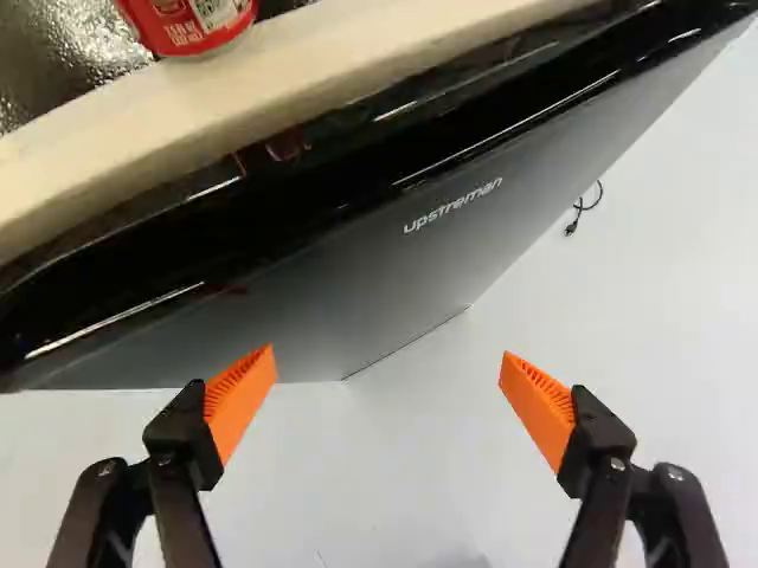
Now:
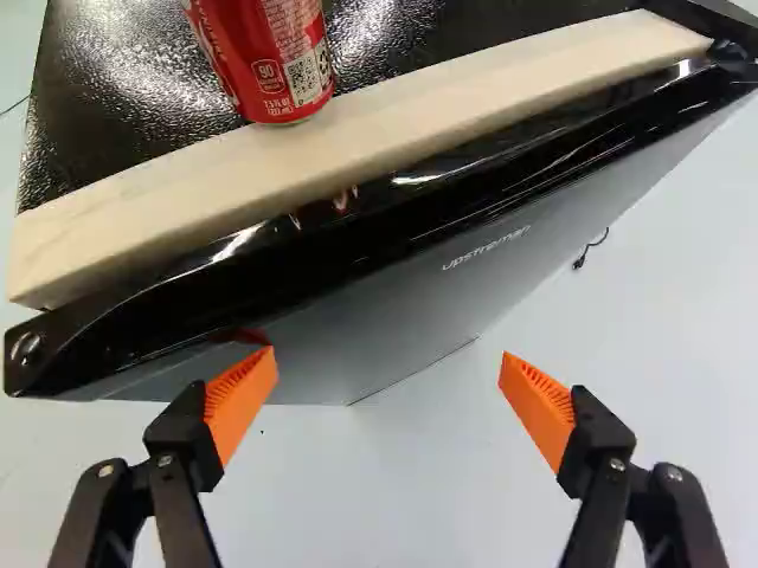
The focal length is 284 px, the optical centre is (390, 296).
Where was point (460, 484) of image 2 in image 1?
[452, 452]
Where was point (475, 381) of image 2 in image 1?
[466, 353]
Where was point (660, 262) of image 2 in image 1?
[652, 225]
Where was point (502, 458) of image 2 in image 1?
[493, 426]
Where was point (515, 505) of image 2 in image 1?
[506, 469]
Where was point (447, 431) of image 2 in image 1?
[438, 402]
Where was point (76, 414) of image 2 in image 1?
[67, 404]
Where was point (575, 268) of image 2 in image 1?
[566, 234]
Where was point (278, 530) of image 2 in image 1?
[277, 504]
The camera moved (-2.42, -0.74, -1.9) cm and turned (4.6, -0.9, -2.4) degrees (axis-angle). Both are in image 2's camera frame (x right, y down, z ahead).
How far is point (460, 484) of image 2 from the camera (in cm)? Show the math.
Same point in image 1: (452, 452)
Lens distortion: small
Corrected for the turn = (452, 452) rotated by (-4.6, 0.9, 2.4) degrees = (452, 486)
Disparity in x = 452 - 460 = -8 px, too small to triangulate
Depth ≈ 77.2 cm
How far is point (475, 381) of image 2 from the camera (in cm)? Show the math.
Same point in image 1: (466, 353)
Lens distortion: small
Corrected for the turn = (466, 353) rotated by (-4.6, 0.9, 2.4) degrees = (469, 381)
Disparity in x = 469 - 475 = -6 px, too small to triangulate
Depth ≈ 87.7 cm
